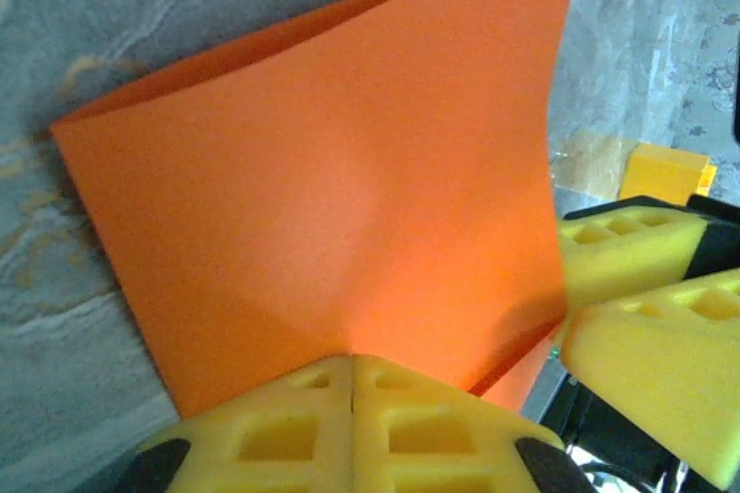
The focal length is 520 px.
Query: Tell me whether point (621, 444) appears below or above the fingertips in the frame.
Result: Below
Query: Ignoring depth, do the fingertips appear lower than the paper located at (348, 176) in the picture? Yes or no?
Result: Yes
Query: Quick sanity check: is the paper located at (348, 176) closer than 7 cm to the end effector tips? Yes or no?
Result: Yes
